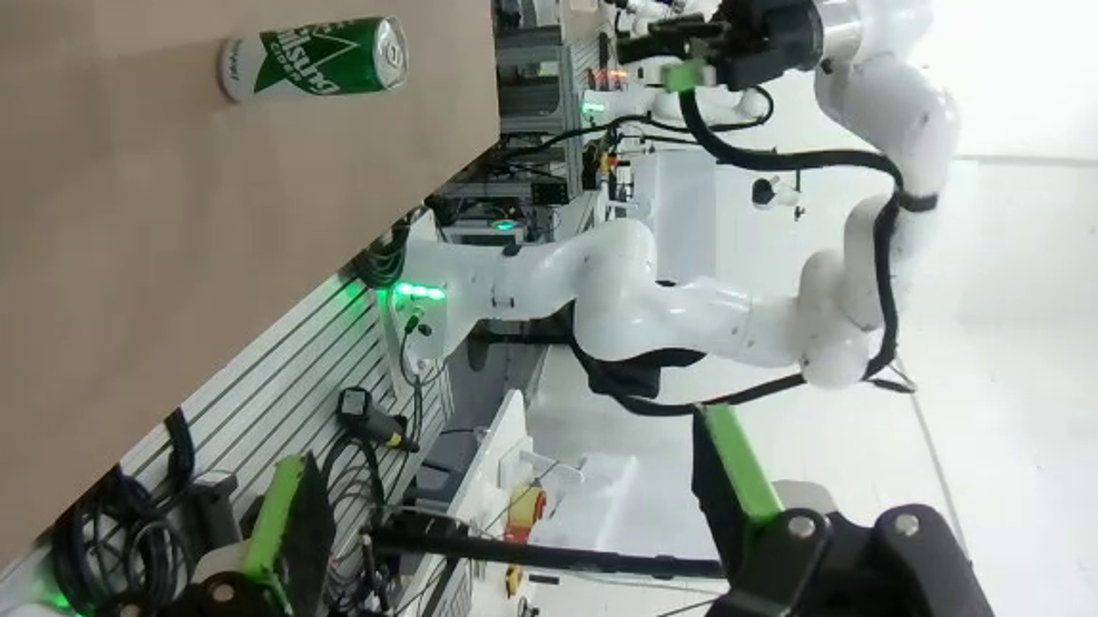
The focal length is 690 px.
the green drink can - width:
2 inches.
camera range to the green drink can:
18 inches.
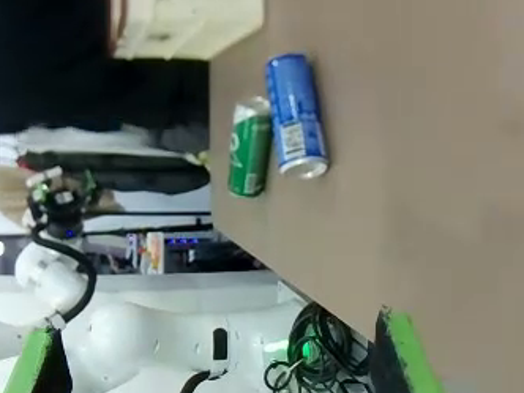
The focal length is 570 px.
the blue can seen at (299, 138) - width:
2 inches.
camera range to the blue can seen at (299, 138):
23 inches.
